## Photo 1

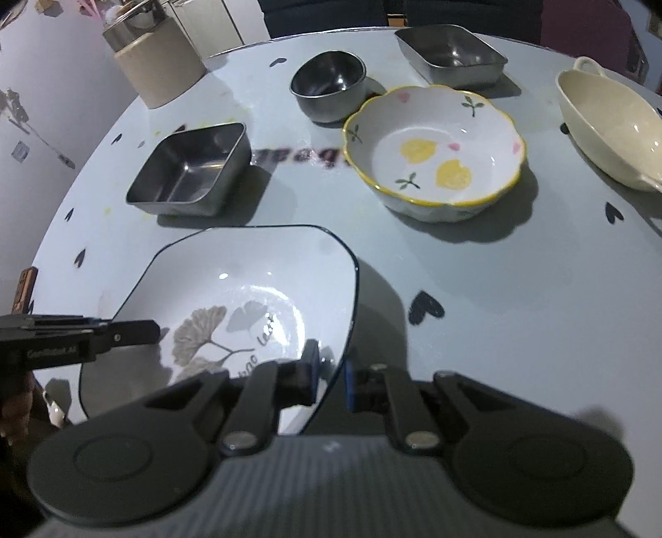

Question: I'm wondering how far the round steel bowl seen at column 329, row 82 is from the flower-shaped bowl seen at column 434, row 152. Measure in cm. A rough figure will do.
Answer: 15

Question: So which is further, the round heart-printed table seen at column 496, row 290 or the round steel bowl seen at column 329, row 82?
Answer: round steel bowl

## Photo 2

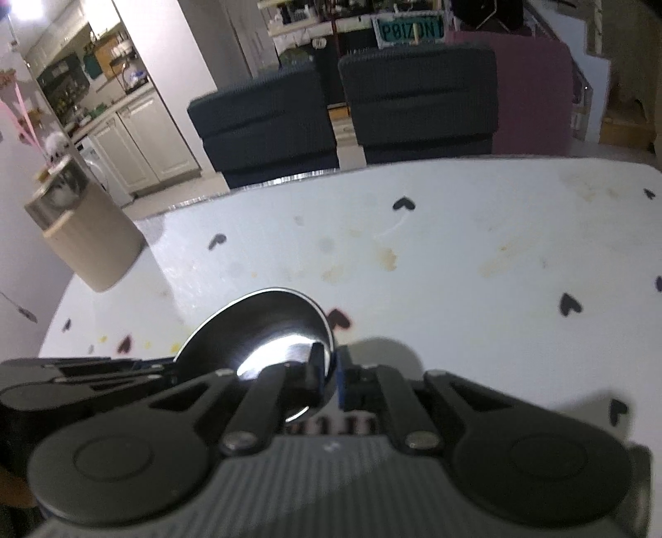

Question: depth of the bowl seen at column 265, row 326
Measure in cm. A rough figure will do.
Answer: 19

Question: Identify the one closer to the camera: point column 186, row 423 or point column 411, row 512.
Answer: point column 411, row 512

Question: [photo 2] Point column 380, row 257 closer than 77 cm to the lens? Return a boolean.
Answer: true

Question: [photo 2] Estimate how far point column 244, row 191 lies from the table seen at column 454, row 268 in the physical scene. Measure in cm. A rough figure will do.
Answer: 35

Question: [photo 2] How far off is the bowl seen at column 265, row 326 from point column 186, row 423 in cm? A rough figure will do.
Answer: 14

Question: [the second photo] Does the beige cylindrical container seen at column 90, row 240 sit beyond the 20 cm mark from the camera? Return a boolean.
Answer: true

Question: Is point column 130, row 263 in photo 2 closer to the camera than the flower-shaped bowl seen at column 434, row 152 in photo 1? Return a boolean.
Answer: false

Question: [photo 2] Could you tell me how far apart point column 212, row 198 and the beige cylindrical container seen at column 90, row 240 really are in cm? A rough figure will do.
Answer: 23

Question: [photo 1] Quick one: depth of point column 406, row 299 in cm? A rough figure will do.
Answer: 19

